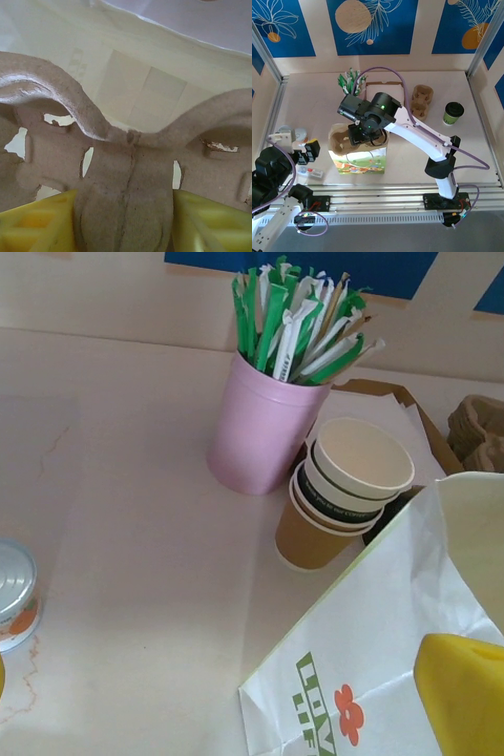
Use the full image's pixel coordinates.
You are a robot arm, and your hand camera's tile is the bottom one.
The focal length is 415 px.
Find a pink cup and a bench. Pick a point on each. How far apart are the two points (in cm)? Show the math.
Pink cup: pixel (262, 426), depth ~ 42.6 cm
Bench: pixel (127, 514), depth ~ 45.0 cm
Offset in the image plane ~ 17.0 cm
Depth offset = 45.0 - 42.6 = 2.4 cm
Straight-line distance = sqrt(offset in the image plane**2 + depth offset**2) = sqrt(17.0**2 + 2.4**2) = 17.2 cm
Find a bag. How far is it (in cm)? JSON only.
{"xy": [369, 641], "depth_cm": 17.4}
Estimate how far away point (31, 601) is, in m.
0.322
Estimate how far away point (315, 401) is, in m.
0.411
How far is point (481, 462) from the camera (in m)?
0.513
